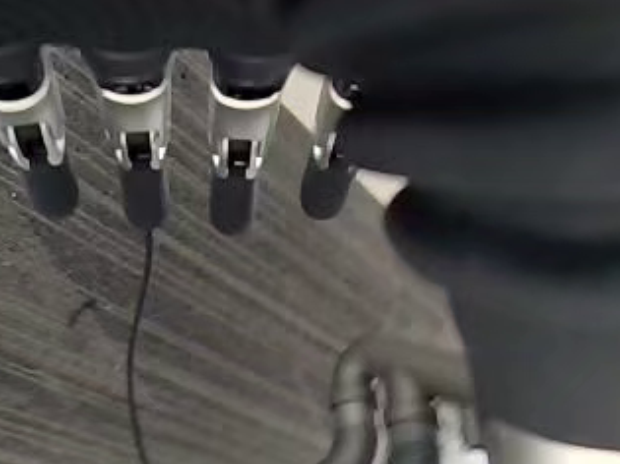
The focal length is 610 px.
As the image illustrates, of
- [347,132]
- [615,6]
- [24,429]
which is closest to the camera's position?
[615,6]

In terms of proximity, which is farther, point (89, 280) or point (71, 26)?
point (89, 280)

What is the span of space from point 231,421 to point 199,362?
11.1cm

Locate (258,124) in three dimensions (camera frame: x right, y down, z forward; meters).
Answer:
(-0.012, -0.024, 0.149)

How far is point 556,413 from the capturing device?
0.232ft

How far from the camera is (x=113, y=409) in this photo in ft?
2.379

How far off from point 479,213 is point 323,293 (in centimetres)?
87.2

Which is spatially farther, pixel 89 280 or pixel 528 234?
pixel 89 280

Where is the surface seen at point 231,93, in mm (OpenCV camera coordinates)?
(-16, -28, 133)

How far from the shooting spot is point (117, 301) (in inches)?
28.25

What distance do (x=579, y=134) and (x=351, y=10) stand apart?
0.84 inches

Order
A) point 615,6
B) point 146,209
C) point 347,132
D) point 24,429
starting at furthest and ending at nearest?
point 24,429 > point 146,209 > point 347,132 > point 615,6

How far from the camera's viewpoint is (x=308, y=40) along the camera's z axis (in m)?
0.066

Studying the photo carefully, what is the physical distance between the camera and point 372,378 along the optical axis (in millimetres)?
474

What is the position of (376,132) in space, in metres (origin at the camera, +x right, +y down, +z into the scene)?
(0.007, -0.010, 0.067)

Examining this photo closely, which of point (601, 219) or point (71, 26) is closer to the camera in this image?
point (601, 219)

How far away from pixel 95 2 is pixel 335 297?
88.3 centimetres

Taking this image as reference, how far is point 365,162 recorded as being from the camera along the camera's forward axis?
0.233 ft

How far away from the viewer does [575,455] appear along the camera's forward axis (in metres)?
0.072

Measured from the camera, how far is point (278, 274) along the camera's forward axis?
2.864ft

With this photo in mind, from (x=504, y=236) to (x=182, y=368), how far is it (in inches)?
30.11

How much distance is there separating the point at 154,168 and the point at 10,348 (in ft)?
1.816

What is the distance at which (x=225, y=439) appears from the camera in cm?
84.2
